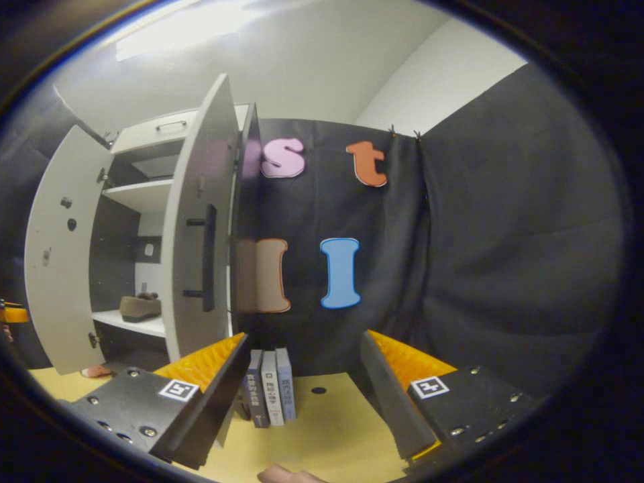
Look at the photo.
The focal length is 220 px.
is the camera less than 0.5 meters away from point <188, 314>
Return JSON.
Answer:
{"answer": true}
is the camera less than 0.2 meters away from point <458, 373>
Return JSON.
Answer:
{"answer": true}
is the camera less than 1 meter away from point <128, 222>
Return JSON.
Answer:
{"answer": true}
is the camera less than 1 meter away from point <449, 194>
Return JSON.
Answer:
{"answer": true}
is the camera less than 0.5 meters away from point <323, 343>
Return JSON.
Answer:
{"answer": false}
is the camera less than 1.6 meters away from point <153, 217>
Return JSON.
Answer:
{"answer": true}
